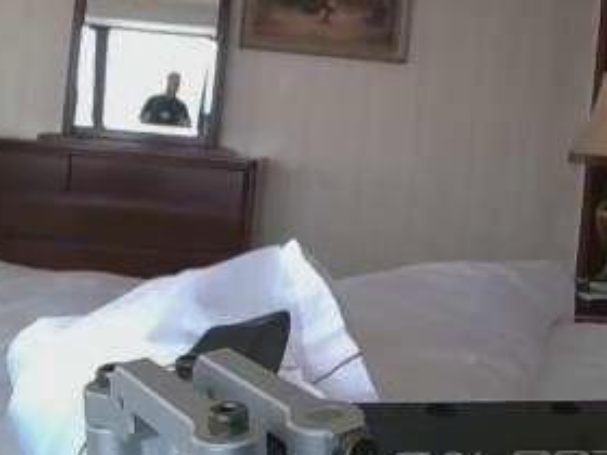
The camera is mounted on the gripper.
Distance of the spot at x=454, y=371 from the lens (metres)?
Roughly 1.122 m.

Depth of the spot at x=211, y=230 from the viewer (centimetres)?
Depth: 367.0 cm.

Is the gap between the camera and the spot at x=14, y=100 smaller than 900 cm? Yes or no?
Yes

